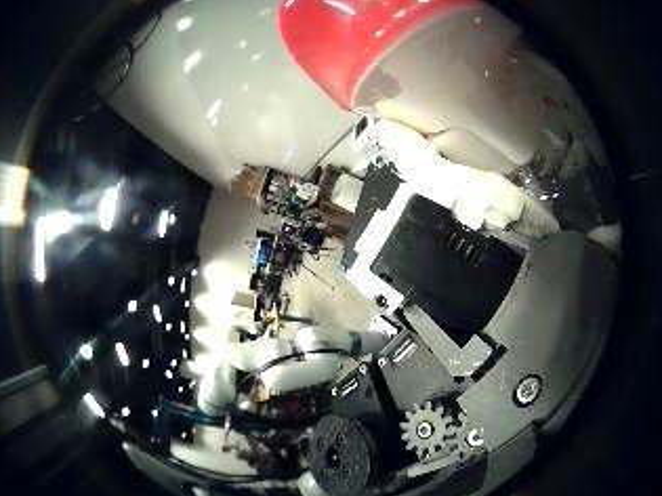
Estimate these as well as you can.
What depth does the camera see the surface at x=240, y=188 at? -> 2.09m.
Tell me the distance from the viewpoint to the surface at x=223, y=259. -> 5.31m.
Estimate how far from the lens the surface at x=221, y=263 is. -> 5.29m.
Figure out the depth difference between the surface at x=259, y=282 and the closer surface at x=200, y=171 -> 2.45m.
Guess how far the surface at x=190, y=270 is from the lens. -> 4.57m.
